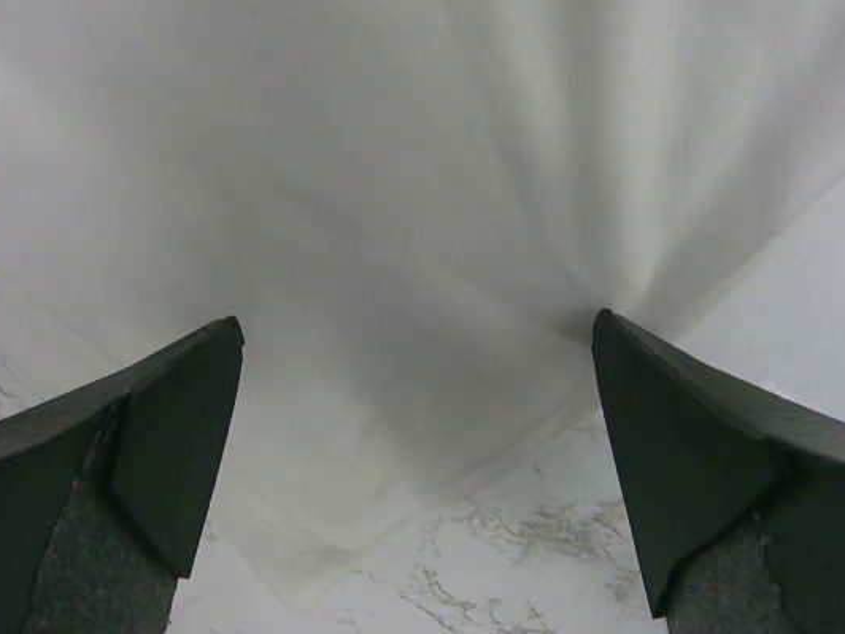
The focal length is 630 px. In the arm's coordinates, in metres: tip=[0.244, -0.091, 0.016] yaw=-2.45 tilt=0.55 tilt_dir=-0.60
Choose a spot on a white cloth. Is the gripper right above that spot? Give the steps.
White cloth: pixel (415, 118)
Going straight down, the gripper lands at: (420, 318)
Offset right in the image ≈ 0.000 m
Offset up in the image ≈ 0.050 m
Image right, in the arm's axes = (cos(yaw), sin(yaw)) = (cos(-2.45), sin(-2.45)) = (-0.770, -0.638)
Image up, in the arm's axes = (-sin(yaw), cos(yaw)) = (0.638, -0.770)
Move = offset right × image right + offset up × image up = 0.000 × (-0.770, -0.638) + 0.050 × (0.638, -0.770) = (0.032, -0.039) m
Target = tip + move = (0.244, -0.091) + (0.032, -0.039) = (0.276, -0.130) m
Distance to move = √(0.032² + (-0.039)²) = 0.050 m
Lined up (within 0.02 m)? 0.050 ≥ 0.02, so no
